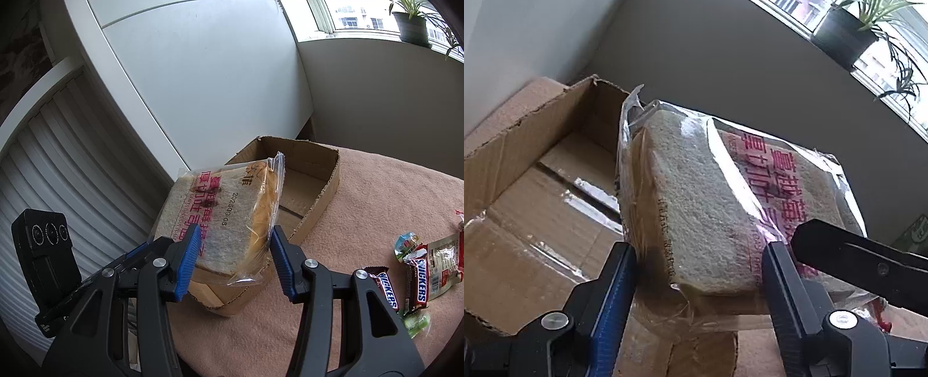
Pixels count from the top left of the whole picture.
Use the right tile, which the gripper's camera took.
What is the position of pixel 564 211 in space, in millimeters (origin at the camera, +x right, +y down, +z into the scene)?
(-99, 19, 264)

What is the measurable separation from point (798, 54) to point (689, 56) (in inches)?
10.01

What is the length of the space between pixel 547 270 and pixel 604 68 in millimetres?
686

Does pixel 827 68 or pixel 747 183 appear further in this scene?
pixel 827 68

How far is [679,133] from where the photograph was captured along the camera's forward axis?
0.416 feet

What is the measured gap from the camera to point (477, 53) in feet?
0.691

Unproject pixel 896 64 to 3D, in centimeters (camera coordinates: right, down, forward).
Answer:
(44.6, -26.7, 69.0)

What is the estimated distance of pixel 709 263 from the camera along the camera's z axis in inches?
4.13

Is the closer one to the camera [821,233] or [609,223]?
[821,233]

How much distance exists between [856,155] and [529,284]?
3.040 ft

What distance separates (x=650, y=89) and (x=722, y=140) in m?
0.740

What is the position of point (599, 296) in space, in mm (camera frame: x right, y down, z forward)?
(-24, 28, 87)

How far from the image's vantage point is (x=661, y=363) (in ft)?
0.687

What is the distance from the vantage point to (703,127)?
5.32 inches

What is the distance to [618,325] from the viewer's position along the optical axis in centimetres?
8.7

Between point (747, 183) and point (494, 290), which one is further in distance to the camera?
point (494, 290)

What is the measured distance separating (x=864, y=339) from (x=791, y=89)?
83.5 cm

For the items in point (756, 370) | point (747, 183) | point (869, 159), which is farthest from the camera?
point (869, 159)

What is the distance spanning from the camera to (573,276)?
8.89 inches

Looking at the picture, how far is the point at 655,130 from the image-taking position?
0.399ft

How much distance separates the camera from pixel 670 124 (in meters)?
0.126

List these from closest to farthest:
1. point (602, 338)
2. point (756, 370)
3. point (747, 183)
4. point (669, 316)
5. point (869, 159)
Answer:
point (602, 338), point (669, 316), point (747, 183), point (756, 370), point (869, 159)

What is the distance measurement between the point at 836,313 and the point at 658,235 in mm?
54
